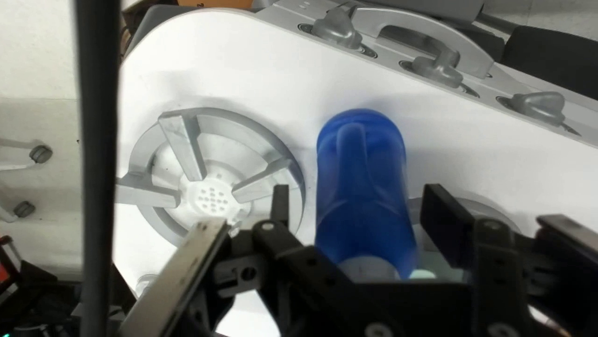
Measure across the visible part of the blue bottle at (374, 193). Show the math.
True size ≈ 4.1 cm
Edge pixels: (316, 192), (406, 194)
Size in the image = sqrt((406 - 316)^2 + (194 - 192)^2) = 90 px
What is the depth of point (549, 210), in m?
0.219
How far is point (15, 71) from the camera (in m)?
1.302
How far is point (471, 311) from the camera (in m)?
0.075
